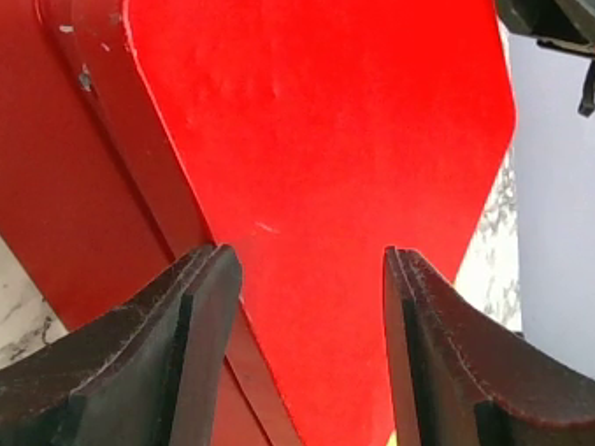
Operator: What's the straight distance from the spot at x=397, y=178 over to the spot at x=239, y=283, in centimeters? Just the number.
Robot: 10.0
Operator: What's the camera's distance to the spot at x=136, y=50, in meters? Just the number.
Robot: 0.129
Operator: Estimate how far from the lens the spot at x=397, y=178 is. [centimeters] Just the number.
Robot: 24.4
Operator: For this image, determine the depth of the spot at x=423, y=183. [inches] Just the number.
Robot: 10.5
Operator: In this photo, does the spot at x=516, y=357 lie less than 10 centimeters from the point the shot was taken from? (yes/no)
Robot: yes
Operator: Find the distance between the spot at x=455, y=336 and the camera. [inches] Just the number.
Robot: 3.6
